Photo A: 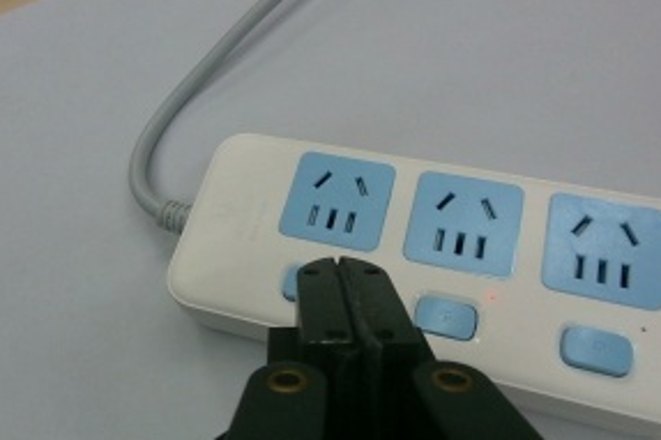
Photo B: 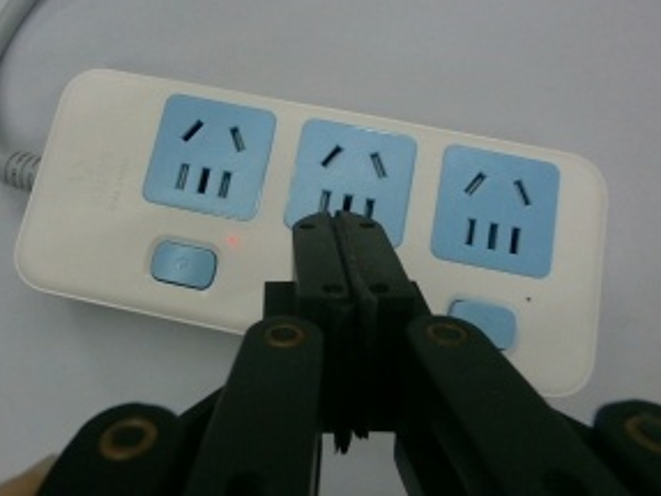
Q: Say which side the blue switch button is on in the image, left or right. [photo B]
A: left
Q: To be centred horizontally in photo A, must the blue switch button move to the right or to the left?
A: left
